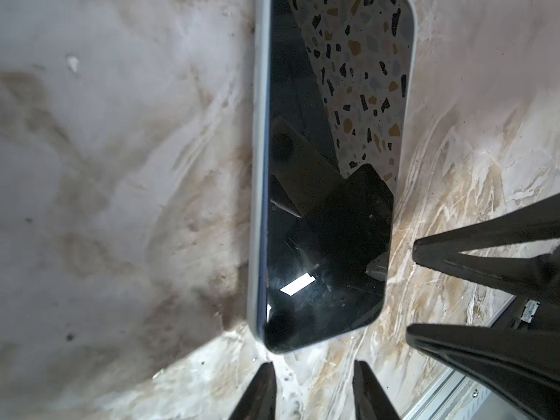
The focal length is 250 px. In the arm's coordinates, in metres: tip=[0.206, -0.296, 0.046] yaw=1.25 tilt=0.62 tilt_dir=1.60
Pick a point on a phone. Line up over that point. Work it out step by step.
Phone: pixel (334, 48)
Where the gripper would land: (288, 348)
Gap right in the image ≈ 0.026 m
Gap up in the image ≈ 0.114 m
Image right, in the arm's axes = (cos(yaw), sin(yaw)) = (cos(1.25), sin(1.25)) = (0.315, 0.949)
Image up, in the arm's axes = (-sin(yaw), cos(yaw)) = (-0.949, 0.315)
Move = gap right × image right + gap up × image up = 0.026 × (0.315, 0.949) + 0.114 × (-0.949, 0.315) = (-0.100, 0.061) m
Goal = tip + move = (0.206, -0.296) + (-0.100, 0.061) = (0.106, -0.235) m
Length of the move = √((-0.100)² + 0.061²) = 0.117 m
Lined up before the move (within 0.02 m)? 0.117 ≥ 0.02, so no
